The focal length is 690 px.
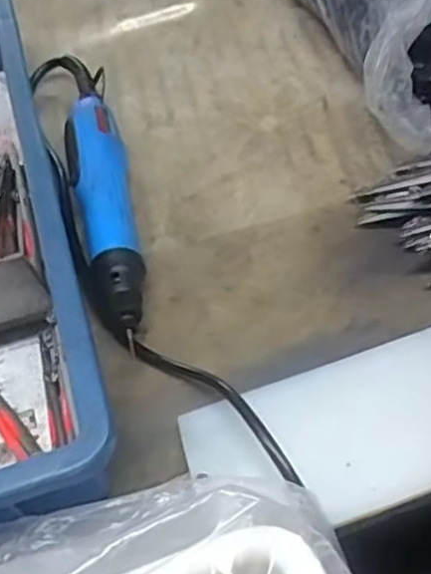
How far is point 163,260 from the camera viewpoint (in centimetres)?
49.2

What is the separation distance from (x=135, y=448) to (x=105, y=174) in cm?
20.2

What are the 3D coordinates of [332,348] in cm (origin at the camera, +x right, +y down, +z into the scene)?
(7.2, 3.8, 42.2)

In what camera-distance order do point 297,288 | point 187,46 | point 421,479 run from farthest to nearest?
point 187,46
point 297,288
point 421,479

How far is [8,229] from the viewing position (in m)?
0.46

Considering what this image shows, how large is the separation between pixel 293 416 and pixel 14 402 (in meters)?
0.17

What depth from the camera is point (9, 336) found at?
449mm

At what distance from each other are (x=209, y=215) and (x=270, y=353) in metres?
0.13

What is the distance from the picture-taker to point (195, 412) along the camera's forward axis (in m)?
0.40

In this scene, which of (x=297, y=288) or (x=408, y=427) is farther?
(x=297, y=288)

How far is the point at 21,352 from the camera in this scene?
1.457ft

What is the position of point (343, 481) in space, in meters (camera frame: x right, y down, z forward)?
(0.070, 0.106, 0.364)

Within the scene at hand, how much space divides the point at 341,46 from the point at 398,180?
6.82 inches

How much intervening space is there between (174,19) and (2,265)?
0.35 m

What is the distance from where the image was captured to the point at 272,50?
635 millimetres

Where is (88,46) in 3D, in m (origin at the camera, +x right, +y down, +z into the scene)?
(-0.110, -0.208, 0.662)

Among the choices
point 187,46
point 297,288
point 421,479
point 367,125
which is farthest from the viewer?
point 187,46

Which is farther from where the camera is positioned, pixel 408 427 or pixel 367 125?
pixel 367 125

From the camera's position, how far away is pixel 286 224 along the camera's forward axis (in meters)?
0.50

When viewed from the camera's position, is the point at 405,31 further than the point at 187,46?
No

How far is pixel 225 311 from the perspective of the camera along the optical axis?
0.46m

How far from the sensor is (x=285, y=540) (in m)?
0.26

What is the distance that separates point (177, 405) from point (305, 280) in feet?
0.41
